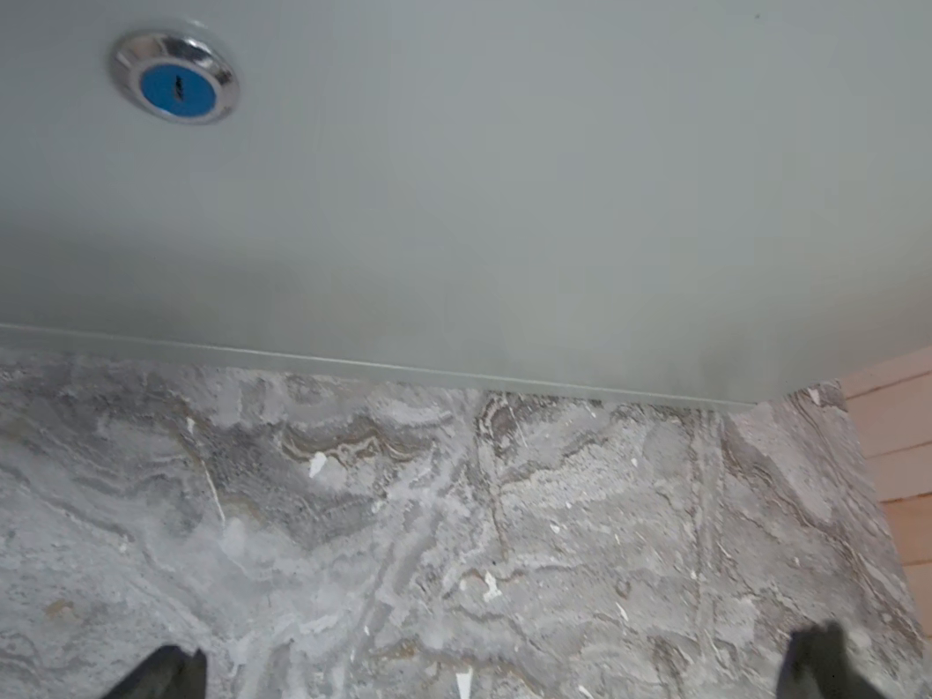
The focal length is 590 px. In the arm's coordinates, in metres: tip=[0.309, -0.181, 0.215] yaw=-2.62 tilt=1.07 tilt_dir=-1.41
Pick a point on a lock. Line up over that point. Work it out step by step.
Lock: pixel (174, 78)
Going straight down, the gripper lands at: (205, 679)
Error right in the image ~ -0.066 m
Error up in the image ~ 0.113 m
Image right, in the arm's axes = (cos(yaw), sin(yaw)) = (cos(-2.62), sin(-2.62)) = (-0.867, -0.498)
Image up, in the arm's axes = (-sin(yaw), cos(yaw)) = (0.498, -0.867)
Move = error right * image right + error up * image up = -0.066 * (-0.867, -0.498) + 0.113 * (0.498, -0.867) = (0.113, -0.065) m
New position = tip + move = (0.309, -0.181) + (0.113, -0.065) = (0.422, -0.246) m
Length of the move = sqrt(0.113**2 + (-0.065)**2) = 0.130 m
Lined up before moving (within 0.02 m)? 0.130 >= 0.02, so no
